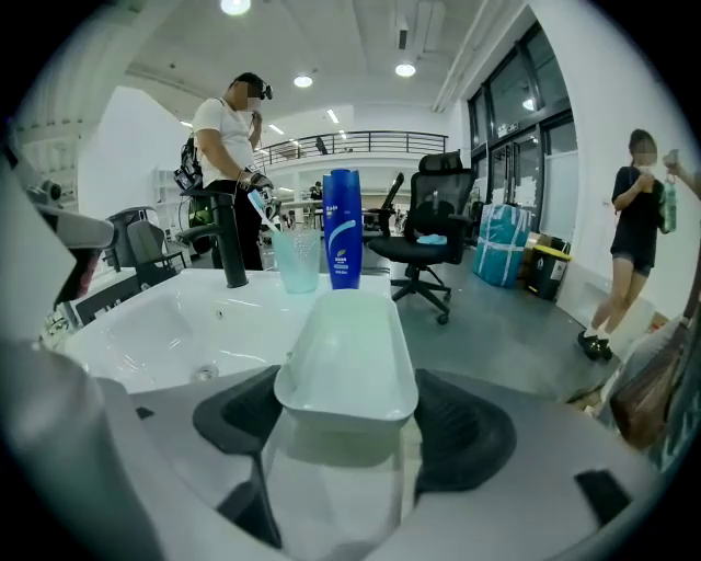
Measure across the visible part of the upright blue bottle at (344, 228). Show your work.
Real size ≈ 5.1 cm
Endpoints: (325, 229), (362, 228)
Size in pixels = √((362 − 325)² + (229 − 228)²) = 37 px
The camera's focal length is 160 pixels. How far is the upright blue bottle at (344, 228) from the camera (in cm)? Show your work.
Distance from the camera = focal length × real size ÷ size in pixels = 160 × 5.1 ÷ 37 = 22.1 cm
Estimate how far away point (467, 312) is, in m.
1.084
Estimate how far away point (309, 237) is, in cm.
23.0
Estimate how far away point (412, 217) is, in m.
1.218
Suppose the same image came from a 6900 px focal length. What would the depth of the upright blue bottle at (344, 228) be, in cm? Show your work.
Distance from the camera = focal length × real size ÷ size in pixels = 6900 × 5.1 ÷ 37 = 951.1 cm
